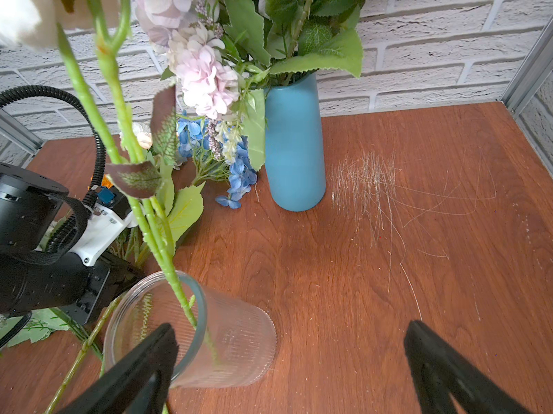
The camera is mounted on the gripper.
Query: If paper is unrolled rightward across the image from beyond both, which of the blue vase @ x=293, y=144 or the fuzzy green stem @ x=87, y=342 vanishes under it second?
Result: the blue vase
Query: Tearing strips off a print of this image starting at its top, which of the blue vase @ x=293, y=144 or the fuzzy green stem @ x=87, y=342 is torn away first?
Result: the blue vase
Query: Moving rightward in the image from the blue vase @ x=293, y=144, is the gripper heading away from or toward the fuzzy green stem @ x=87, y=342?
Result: away from
